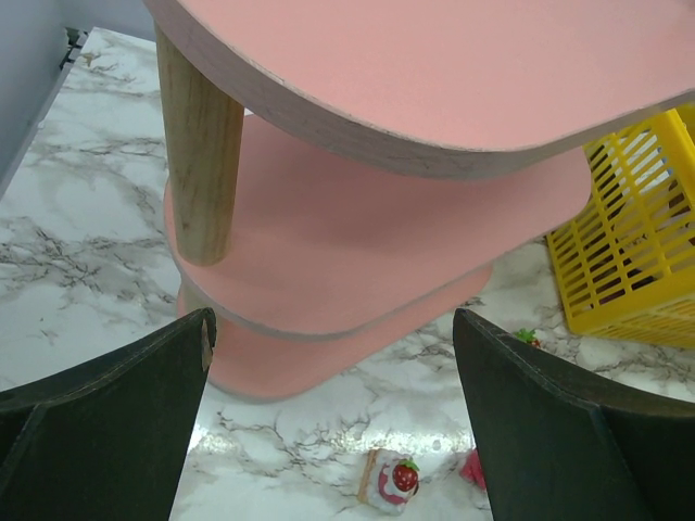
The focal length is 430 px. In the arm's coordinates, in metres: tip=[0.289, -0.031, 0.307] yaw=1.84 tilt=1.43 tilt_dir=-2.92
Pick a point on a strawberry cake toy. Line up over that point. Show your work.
Strawberry cake toy: at (389, 485)
Spot straight below the gripper: (250, 444)
Offset right in the picture ≈ 0.115 m
Offset up in the picture ≈ -0.036 m
Picture right, in the arm's axes = (cos(yaw), sin(yaw)) = (cos(1.84), sin(1.84)) = (-0.266, 0.964)
Picture up, in the arm's axes = (-sin(yaw), cos(yaw)) = (-0.964, -0.266)
Move = offset right * picture right + offset up * picture up = 0.115 * (-0.266, 0.964) + (-0.036) * (-0.964, -0.266) = (0.004, 0.120) m
New position = tip + move = (0.289, -0.031) + (0.004, 0.120) = (0.293, 0.089) m
Distance to move = sqrt(0.004^2 + 0.120^2) = 0.120 m
Lined up before the move (within 0.02 m)? 0.120 >= 0.02, so no
